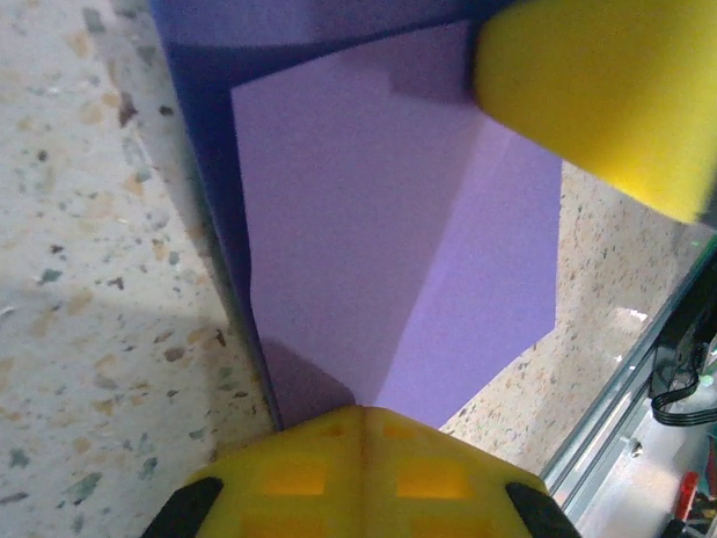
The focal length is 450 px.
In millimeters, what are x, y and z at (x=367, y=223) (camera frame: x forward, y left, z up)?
(77, -2, 8)

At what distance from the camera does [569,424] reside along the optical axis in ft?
0.624

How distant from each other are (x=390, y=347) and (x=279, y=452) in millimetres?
31

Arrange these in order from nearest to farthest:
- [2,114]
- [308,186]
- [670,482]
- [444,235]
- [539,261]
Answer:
[2,114] → [308,186] → [444,235] → [539,261] → [670,482]

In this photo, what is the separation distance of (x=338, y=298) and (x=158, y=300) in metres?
0.030

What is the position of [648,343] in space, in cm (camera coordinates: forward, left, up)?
(24.0, -15.5, -4.0)

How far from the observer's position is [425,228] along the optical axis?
0.087 meters

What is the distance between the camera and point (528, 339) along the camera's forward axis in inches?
5.10

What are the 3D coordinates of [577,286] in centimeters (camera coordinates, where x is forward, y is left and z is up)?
(15.2, -7.4, -0.6)

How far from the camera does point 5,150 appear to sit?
0.044 m

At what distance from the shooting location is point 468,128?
0.086m

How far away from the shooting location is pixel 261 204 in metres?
0.063

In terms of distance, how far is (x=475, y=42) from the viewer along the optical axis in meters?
0.079

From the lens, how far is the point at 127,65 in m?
0.049

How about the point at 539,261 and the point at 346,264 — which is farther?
the point at 539,261

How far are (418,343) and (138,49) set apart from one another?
0.073 metres

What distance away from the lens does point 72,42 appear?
45 millimetres

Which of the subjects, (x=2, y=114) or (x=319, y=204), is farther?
(x=319, y=204)

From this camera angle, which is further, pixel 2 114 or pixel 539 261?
pixel 539 261

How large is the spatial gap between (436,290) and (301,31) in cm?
5.6

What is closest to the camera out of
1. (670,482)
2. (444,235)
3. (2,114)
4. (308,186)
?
(2,114)
